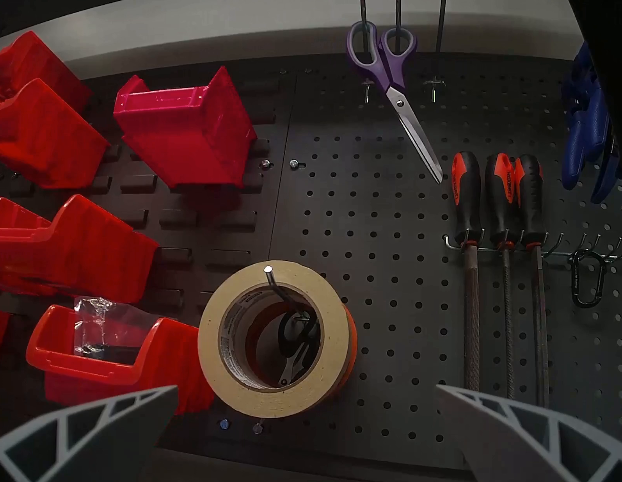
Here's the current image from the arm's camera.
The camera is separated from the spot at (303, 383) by 25.2 centimeters.
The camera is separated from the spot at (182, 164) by 42.4 centimeters.
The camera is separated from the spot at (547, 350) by 33.4 centimeters.
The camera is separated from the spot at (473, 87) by 47.6 centimeters.
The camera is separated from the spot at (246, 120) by 45.0 centimeters.
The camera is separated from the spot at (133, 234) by 39.8 centimeters.
